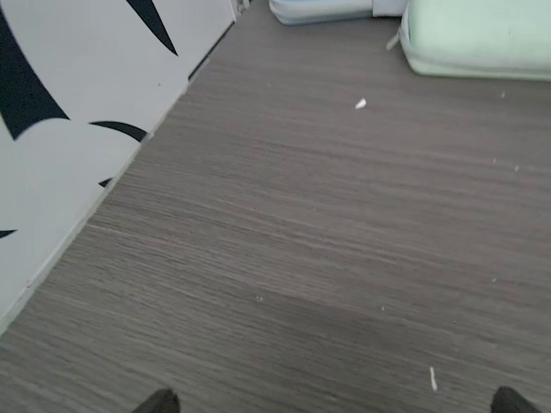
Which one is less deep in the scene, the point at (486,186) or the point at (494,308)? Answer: The point at (494,308) is closer.
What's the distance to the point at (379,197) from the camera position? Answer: About 213 mm from the camera.
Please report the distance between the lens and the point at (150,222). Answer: I'd estimate 248 mm.
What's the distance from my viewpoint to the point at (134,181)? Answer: 279 mm or so.
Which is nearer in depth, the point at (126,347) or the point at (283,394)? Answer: The point at (283,394), I think.
